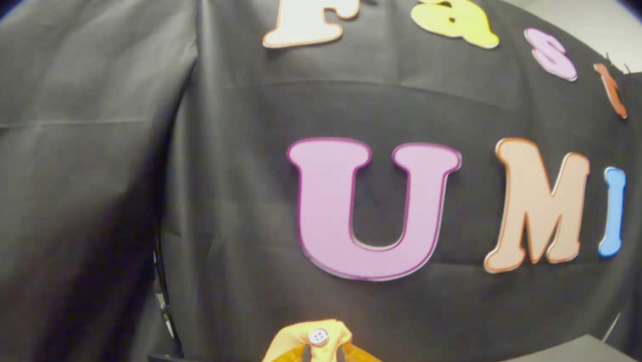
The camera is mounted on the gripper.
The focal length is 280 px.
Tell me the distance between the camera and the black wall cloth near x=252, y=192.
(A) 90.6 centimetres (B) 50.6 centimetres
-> B
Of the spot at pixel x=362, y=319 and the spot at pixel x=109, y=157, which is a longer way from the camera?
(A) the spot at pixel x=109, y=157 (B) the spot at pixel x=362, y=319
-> B
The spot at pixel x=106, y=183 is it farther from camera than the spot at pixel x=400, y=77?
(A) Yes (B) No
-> B
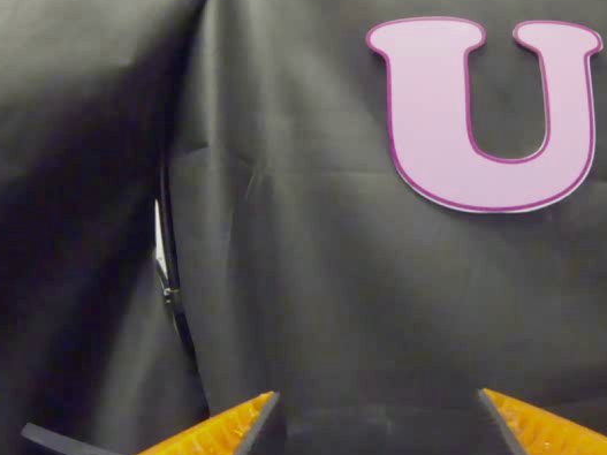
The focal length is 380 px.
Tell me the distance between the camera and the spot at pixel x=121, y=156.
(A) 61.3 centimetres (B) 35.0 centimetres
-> B
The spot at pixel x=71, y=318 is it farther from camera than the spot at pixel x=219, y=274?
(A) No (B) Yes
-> A
